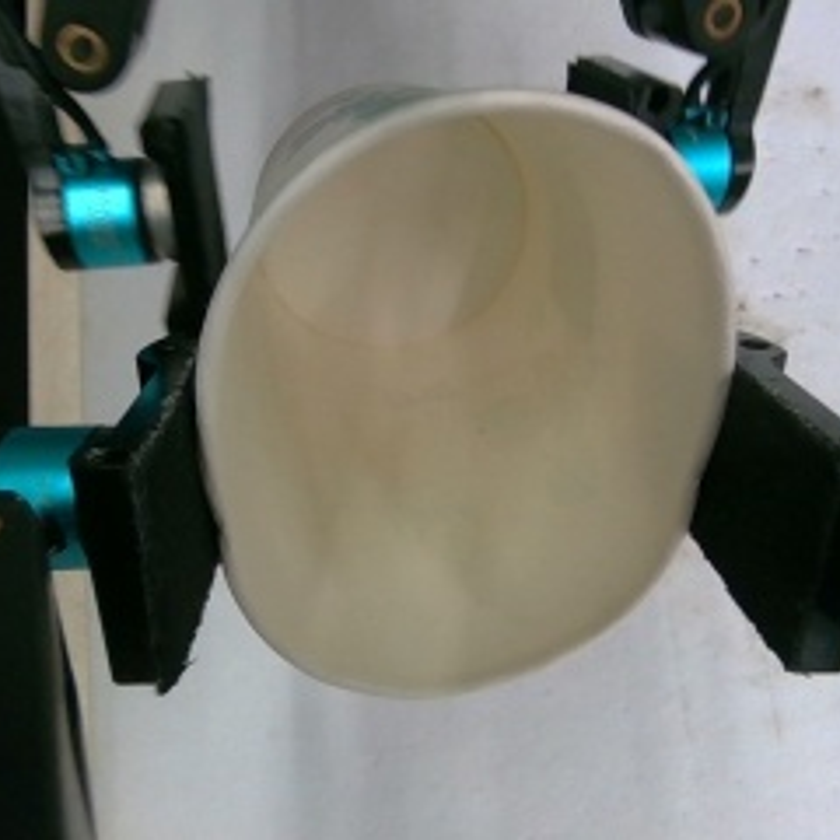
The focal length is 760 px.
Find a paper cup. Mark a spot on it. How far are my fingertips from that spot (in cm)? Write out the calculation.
Where the fingertips would meet: pixel (451, 463), depth ~ 11.2 cm
Paper cup: pixel (467, 358), depth ~ 14.5 cm
Forward = object depth - fingertip depth = 14.5 - 11.2 = 3.3 cm
Right of the fingertips ~ 0.6 cm
Down from the fingertips ~ -1.8 cm
Total distance = sqrt(forward**2 + right**2 + down**2) = sqrt(3.3**2 + 0.6**2 + (-1.8)**2) = 3.8 cm
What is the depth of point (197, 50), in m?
0.21
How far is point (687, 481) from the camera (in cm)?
9.9
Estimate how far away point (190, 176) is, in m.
0.10
